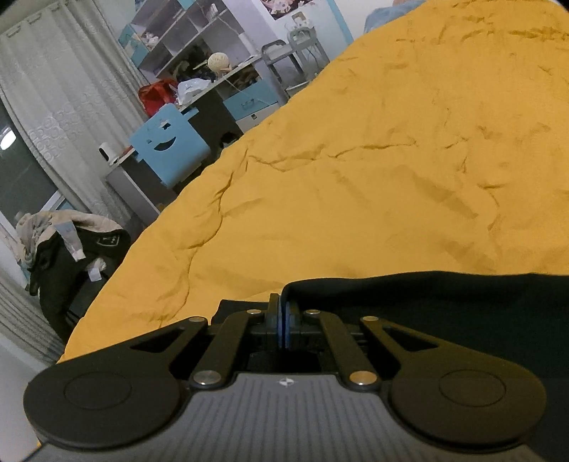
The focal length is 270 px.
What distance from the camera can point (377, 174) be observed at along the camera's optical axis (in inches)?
12.02

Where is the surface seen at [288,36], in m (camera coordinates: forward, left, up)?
(1.146, -0.027, 1.078)

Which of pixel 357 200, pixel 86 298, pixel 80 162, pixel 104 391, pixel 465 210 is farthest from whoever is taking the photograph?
pixel 80 162

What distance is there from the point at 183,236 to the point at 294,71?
143.3 centimetres

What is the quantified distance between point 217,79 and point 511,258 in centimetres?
173.3

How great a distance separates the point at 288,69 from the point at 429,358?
169.2 cm

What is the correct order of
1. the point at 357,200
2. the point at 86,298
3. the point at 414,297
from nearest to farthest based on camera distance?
1. the point at 414,297
2. the point at 357,200
3. the point at 86,298

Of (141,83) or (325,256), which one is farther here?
(141,83)

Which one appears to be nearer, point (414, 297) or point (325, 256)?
point (414, 297)

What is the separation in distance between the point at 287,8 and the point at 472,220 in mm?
1780

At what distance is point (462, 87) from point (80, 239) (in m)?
1.81

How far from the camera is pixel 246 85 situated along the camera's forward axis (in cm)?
148.5

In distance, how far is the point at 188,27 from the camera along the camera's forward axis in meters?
1.41

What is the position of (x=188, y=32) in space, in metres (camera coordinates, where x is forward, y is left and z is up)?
(1.456, 0.710, 1.508)

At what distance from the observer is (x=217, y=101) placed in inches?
64.63

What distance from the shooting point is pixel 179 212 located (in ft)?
1.46

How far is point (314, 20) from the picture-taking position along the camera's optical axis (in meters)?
1.25

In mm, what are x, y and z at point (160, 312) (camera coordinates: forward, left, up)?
(311, 161, -101)

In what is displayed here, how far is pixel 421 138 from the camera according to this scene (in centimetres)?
32.1

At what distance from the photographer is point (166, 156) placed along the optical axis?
1.44 m

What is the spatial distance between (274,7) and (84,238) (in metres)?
1.88

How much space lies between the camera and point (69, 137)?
1450mm

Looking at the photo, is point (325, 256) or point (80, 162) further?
point (80, 162)
